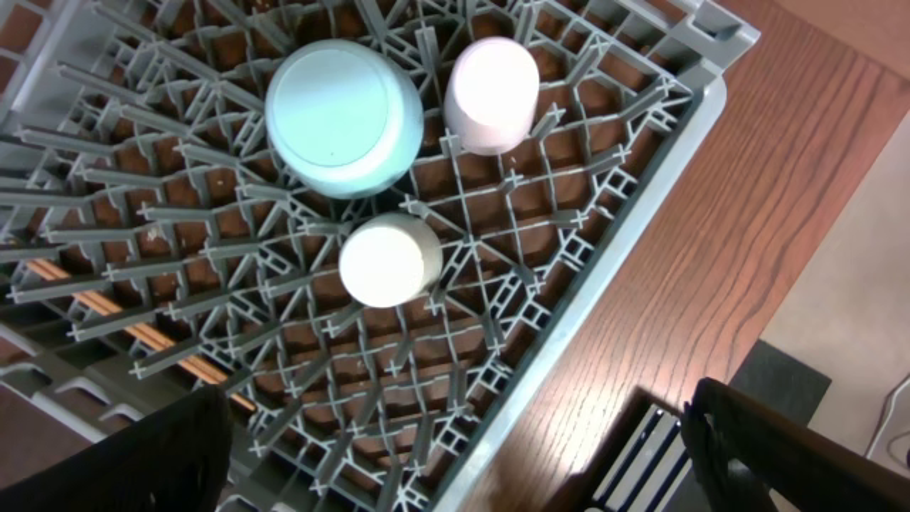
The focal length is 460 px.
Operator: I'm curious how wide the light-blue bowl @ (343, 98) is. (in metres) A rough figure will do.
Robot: 0.11 metres
